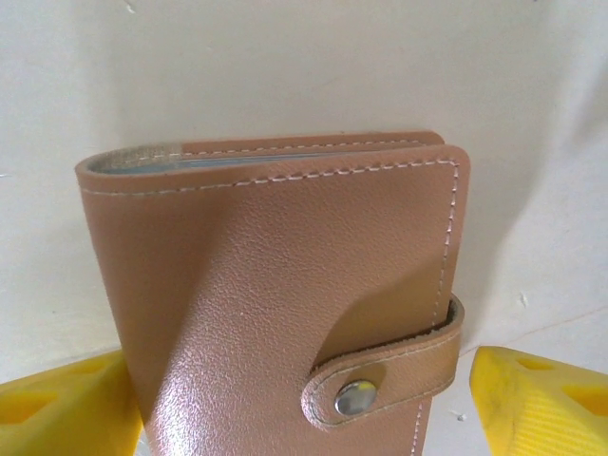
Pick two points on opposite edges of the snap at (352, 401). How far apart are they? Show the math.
True size ≈ 1.0 cm
Edges: (340, 413), (371, 383)
Size in the image = √((371 − 340)² + (413 − 383)²) = 43 px
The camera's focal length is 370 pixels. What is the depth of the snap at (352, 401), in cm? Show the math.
Distance = focal length × true size / size in the image = 370 × 1.0 / 43 = 8.6 cm
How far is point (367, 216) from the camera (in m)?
0.072
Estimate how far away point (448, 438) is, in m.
0.137
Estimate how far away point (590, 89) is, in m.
0.090
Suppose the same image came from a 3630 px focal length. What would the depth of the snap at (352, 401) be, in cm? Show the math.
Distance = focal length × true size / size in the image = 3630 × 1.0 / 43 = 84.4 cm
